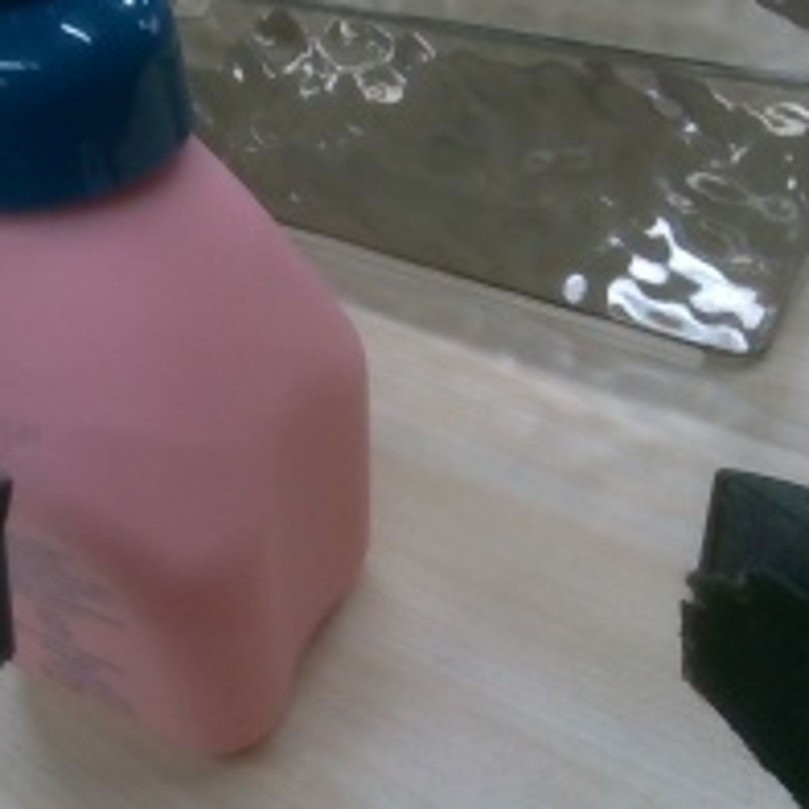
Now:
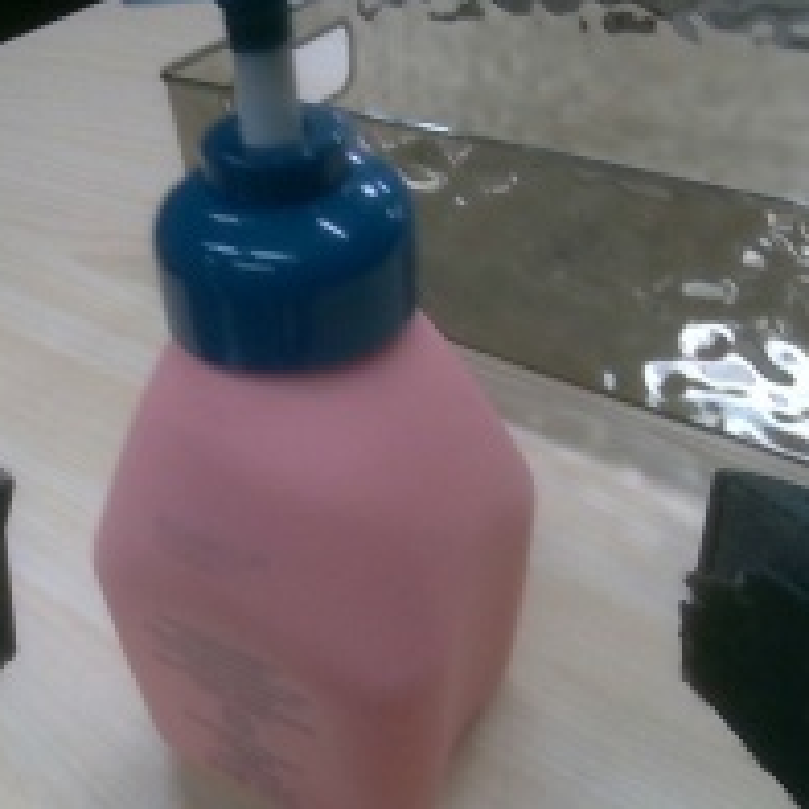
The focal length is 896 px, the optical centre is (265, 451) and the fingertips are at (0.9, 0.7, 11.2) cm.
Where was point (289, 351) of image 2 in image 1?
[36, 183]
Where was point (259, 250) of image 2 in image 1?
out of view
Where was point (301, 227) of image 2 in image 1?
[38, 32]
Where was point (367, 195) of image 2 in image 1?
[122, 1]
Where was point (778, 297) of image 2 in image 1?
[649, 168]
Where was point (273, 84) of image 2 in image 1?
out of view
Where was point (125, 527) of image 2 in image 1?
out of view
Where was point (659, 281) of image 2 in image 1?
[530, 158]
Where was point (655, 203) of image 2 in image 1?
[518, 71]
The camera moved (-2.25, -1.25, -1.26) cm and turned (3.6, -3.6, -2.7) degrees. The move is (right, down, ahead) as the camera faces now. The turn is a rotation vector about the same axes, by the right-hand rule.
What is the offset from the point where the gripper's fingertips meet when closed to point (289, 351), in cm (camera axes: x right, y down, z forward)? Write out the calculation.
In image 1: (36, 183)
Lens distortion: small
With the camera's turn undone = (36, 183) rotated by (-3.6, 3.6, 2.7) degrees = (110, 238)
Disparity in x = 110 - 289 = -179 px
Pixels from centre = 110 - 265 = -155 px
Depth = (focal length * move right - pixels from centre * move ahead) / disparity = (896 * (-2.25) - (-155) * (-1.26)) / (-179) = (-2016 - 195.3) / (-179) = -2211.3 / (-179) = 12.4 cm
Right of the camera = (x - centre x) * depth / focal length = (289 - 265) * 12.4 / 896 = 0.3 cm
Down from the camera = (y - centre y) * depth / focal length = (351 - 451) * 12.4 / 896 = -1.4 cm
From the fingertips = (right, down, depth) - fingertips = (0.3, -1.4, 12.4) - (0.9, 0.7, 11.2) = (-0.6, -2.1, 1.2) cm
Is that point where the fingertips would close? no
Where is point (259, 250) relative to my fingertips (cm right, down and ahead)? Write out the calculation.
In image 1: out of view, so can't triangulate
Depth by eye ≈ 11.7 cm
Right of the camera = (x - centre x) * depth / focal length = (259 - 265) * 11.7 / 896 = -0.1 cm
Down from the camera = (y - centre y) * depth / focal length = (250 - 451) * 11.7 / 896 = -2.6 cm
From the fingertips = (right, down, depth) - fingertips = (-0.1, -2.6, 11.7) - (0.9, 0.7, 11.2) = (-1.0, -3.3, 0.5) cm
Is that point where the fingertips would close? no
